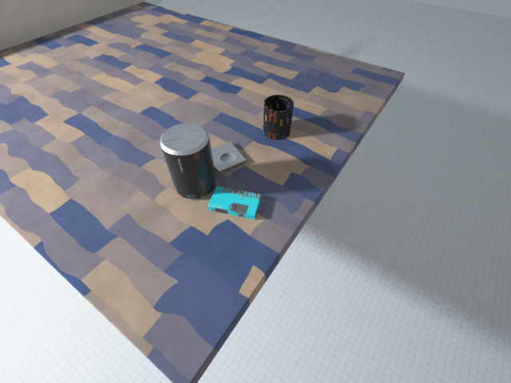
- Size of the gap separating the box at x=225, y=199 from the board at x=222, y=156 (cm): 3.9 centimetres
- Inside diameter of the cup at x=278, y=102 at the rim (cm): 5.5 centimetres
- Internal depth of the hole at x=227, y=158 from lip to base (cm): 0.6 centimetres
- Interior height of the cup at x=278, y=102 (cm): 6.5 centimetres
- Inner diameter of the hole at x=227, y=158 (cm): 3.0 centimetres
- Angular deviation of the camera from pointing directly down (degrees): 40 degrees
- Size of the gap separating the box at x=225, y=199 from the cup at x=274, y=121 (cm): 16.1 centimetres
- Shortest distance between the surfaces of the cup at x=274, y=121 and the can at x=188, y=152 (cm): 15.1 centimetres
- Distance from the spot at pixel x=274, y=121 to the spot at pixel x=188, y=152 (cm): 21.6 centimetres
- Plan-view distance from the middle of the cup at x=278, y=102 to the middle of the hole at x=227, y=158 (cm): 13.6 centimetres
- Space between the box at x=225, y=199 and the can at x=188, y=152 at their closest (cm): 0.5 centimetres
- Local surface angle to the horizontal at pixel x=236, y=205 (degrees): 0 degrees
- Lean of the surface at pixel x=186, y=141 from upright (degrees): 90 degrees
